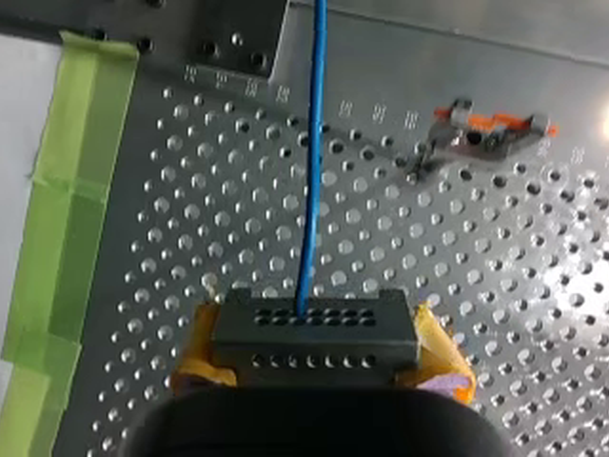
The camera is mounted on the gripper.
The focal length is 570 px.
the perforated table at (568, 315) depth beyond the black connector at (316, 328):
22 centimeters
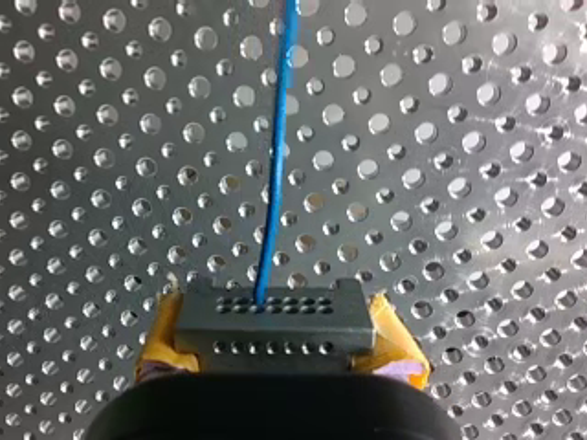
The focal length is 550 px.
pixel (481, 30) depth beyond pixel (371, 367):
11 centimeters
